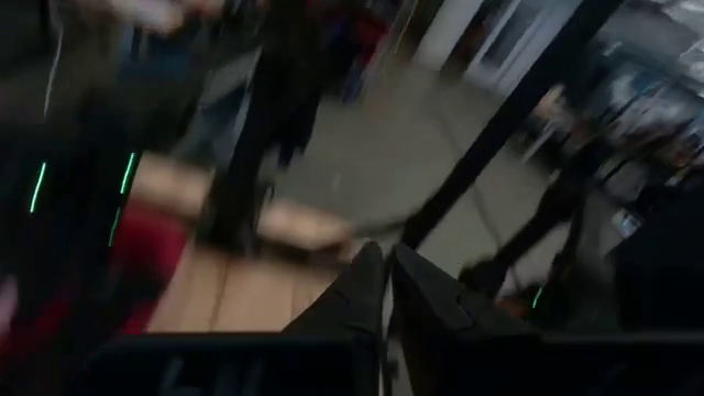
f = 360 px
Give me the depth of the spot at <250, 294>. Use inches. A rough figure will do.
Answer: 28
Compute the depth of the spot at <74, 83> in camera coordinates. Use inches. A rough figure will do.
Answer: 95
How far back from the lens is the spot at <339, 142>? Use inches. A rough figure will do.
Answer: 137
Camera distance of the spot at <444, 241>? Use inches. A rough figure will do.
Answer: 118
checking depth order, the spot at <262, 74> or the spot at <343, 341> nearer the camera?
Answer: spot at <343, 341>
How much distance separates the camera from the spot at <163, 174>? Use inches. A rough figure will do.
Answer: 33
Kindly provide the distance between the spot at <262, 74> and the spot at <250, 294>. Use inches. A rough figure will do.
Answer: 17
